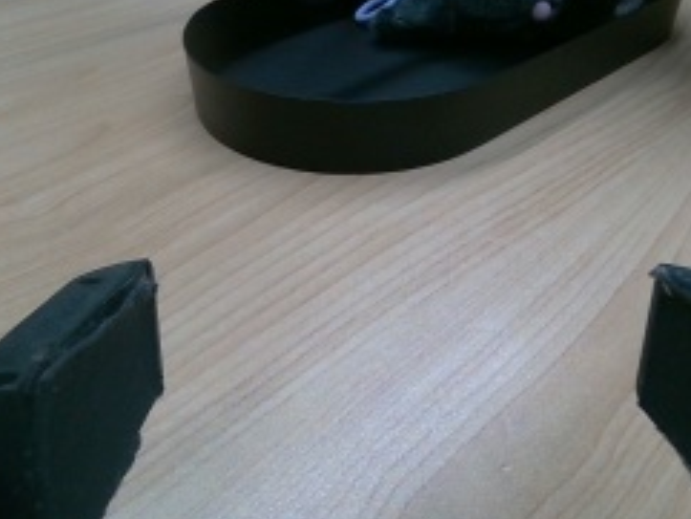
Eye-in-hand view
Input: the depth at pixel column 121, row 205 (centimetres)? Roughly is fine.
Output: 23 centimetres
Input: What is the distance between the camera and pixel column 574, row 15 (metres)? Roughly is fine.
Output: 0.30 metres
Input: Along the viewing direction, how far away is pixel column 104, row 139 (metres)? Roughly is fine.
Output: 0.27 metres
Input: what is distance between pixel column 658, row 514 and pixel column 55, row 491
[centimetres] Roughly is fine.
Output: 13 centimetres
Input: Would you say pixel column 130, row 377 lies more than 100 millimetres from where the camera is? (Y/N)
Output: N
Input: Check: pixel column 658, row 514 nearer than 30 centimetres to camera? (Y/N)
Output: Y
